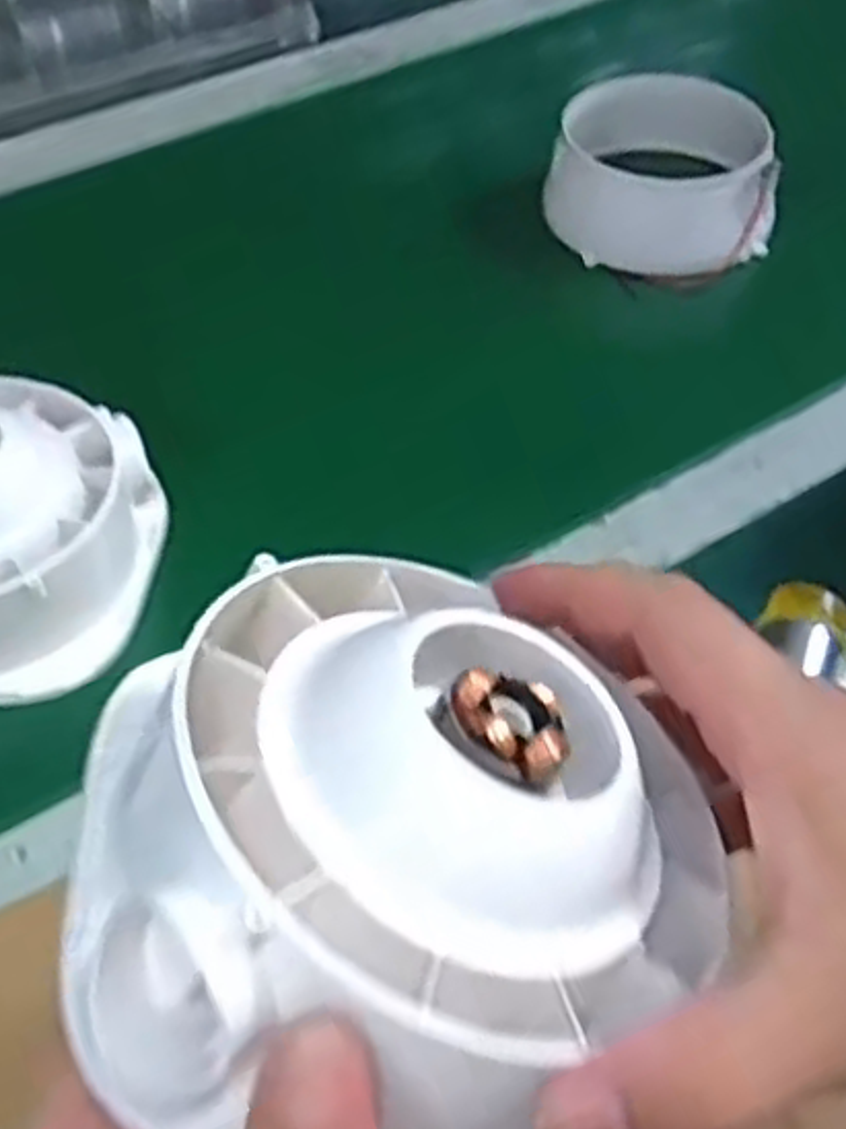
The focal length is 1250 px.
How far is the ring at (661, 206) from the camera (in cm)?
68.0
